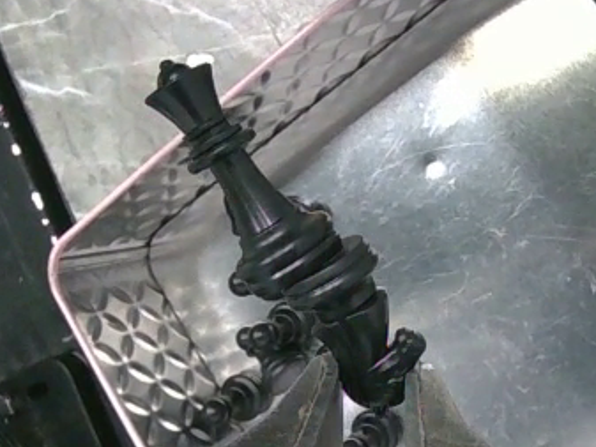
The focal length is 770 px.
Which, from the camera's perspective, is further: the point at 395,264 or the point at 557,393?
the point at 395,264

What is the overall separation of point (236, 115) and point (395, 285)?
0.225ft

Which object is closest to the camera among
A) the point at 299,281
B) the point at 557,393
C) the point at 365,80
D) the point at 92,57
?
the point at 299,281

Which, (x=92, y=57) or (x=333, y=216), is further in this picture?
(x=92, y=57)

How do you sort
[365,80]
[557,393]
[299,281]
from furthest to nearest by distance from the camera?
[365,80] > [557,393] > [299,281]

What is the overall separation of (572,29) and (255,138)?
9.9 cm

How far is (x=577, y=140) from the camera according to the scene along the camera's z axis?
20.5 centimetres

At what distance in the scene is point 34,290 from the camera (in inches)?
11.92

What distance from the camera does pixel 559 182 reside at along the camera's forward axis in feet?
0.683

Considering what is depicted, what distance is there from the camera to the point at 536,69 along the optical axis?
0.209 metres

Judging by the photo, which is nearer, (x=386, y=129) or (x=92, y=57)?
(x=386, y=129)

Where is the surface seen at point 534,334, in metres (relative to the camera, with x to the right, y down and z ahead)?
(0.069, 0.032, 0.214)

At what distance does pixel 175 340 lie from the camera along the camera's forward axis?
0.263 m

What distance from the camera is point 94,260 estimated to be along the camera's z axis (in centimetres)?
24.7

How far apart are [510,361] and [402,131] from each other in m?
0.075

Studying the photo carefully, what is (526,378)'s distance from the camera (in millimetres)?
216

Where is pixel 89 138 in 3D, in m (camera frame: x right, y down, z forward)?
(-0.073, -0.029, 0.288)

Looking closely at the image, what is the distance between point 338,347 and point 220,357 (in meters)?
0.137

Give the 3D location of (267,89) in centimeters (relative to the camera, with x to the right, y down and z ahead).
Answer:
(-0.7, -3.6, 21.1)

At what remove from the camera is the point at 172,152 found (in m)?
0.214

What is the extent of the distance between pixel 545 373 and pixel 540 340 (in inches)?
0.39

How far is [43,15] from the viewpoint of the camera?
294mm

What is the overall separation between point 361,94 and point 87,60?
0.353ft
